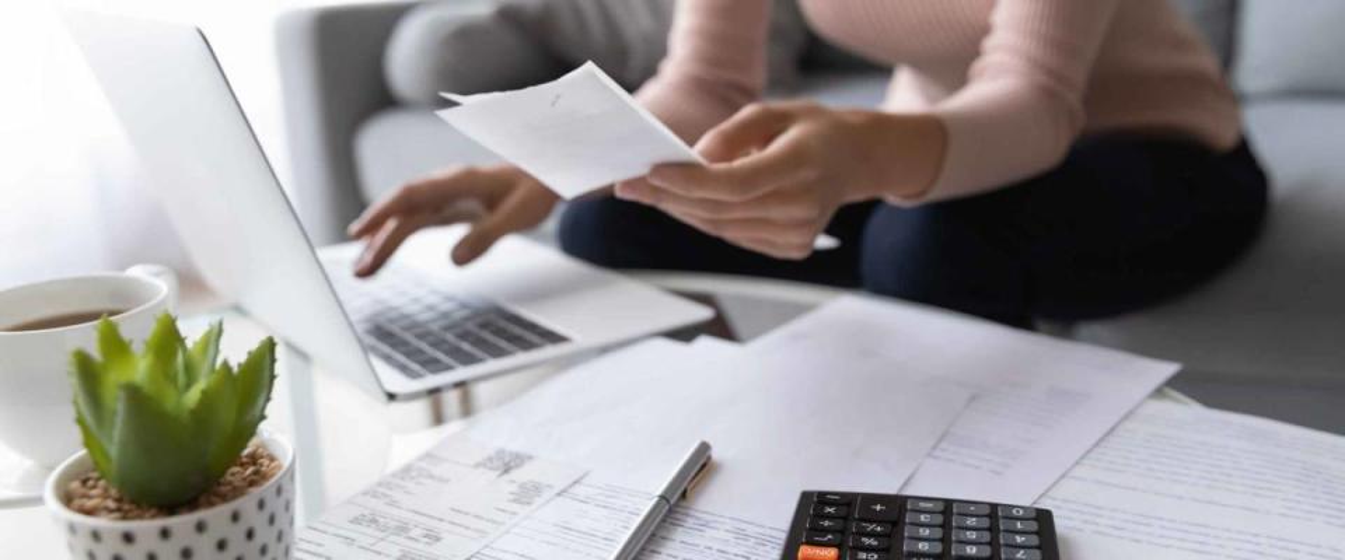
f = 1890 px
distance camera the laptop keyboard -> The depth is 101.4 centimeters.
